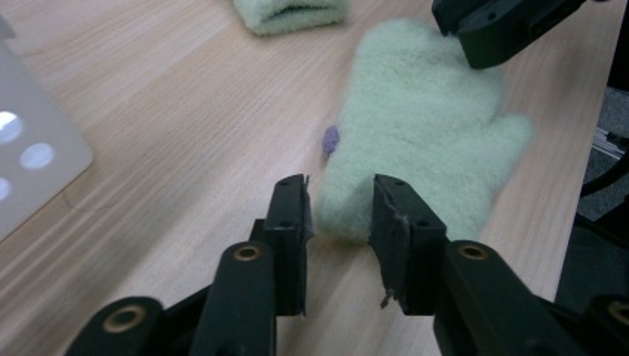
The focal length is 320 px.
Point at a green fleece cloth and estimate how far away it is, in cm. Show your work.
Position in the image: (426, 135)
Opposite edges: (340, 119), (513, 166)
Size in pixels = √((513 - 340)² + (166 - 119)²) = 179 px
Real size ≈ 7.0 cm
Distance from the camera = focal length · real size / size in pixels = 320 · 7.0 / 179 = 12.5 cm
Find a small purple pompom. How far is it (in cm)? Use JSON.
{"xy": [331, 137], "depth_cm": 12.9}
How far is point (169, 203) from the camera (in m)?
0.12
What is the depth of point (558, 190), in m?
0.14
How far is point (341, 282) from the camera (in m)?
0.12
